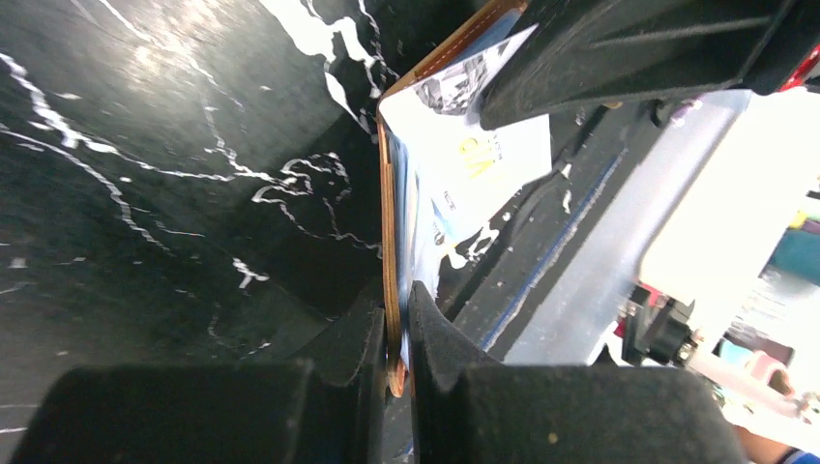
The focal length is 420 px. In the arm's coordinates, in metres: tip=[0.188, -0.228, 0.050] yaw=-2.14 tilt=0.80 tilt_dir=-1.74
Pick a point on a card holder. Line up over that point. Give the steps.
Card holder: pixel (439, 53)
Going straight down, the gripper lands at: (338, 244)
Offset right in the image ≈ 0.033 m
Offset up in the image ≈ 0.071 m
Image right, in the arm's axes = (cos(yaw), sin(yaw)) = (cos(-2.14), sin(-2.14)) = (-0.539, -0.842)
Image up, in the arm's axes = (-sin(yaw), cos(yaw)) = (0.842, -0.539)
Move = offset right * image right + offset up * image up = 0.033 * (-0.539, -0.842) + 0.071 * (0.842, -0.539) = (0.042, -0.066) m
Target = tip + move = (0.188, -0.228) + (0.042, -0.066) = (0.230, -0.294) m
Distance to move = sqrt(0.042^2 + (-0.066)^2) = 0.078 m
Already lined up (within 0.02 m)? 0.078 >= 0.02, so no
